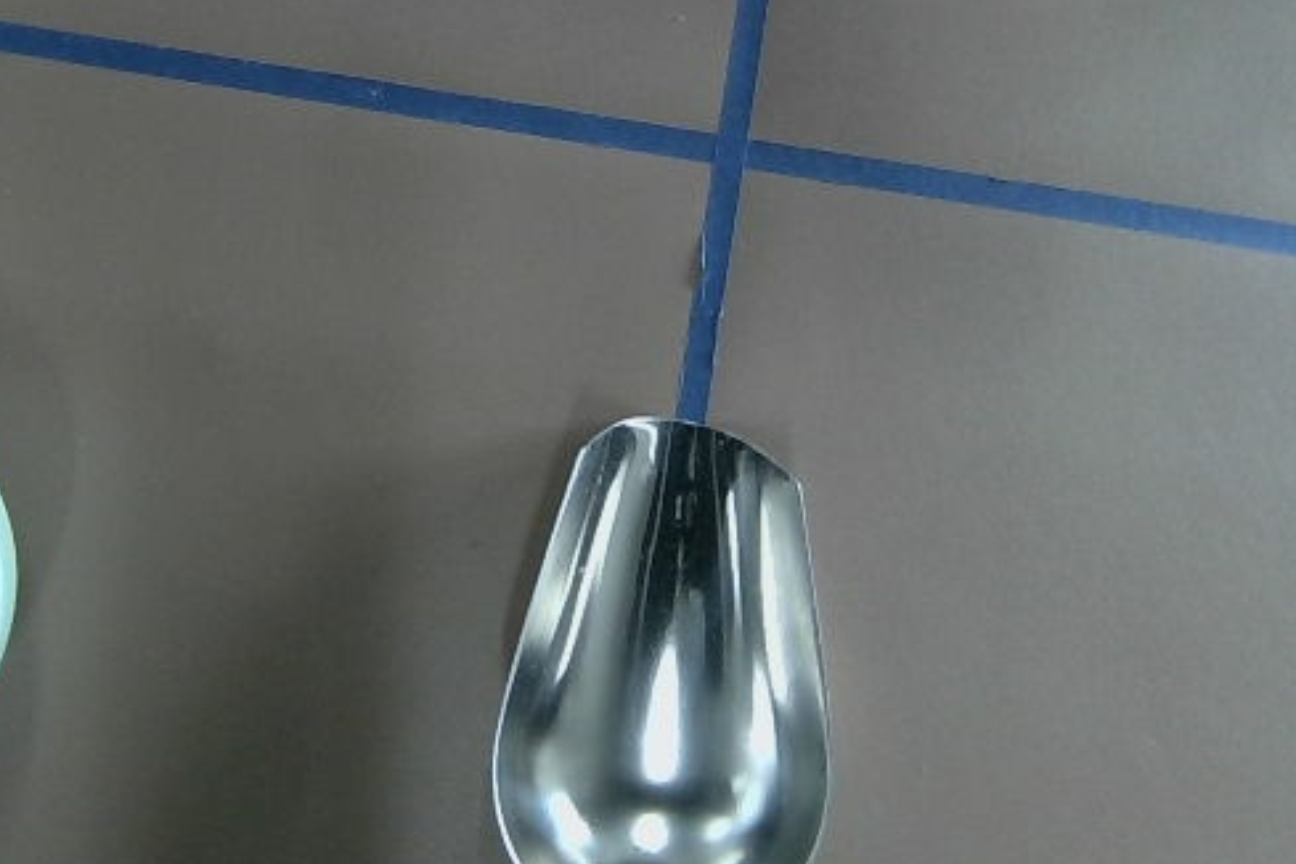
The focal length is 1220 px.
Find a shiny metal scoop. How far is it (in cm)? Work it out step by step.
Pixel: (658, 767)
Opposite edges: (515, 658), (820, 658)
Span in pixels = 820 - 515 = 305 px
True span ~ 9.5 cm
Depth = focal length * true span / span in pixels = 1220 * 9.5 / 305 = 38.0 cm
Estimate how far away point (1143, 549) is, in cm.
39.5
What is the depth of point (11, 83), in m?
0.401
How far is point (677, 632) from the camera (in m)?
0.368
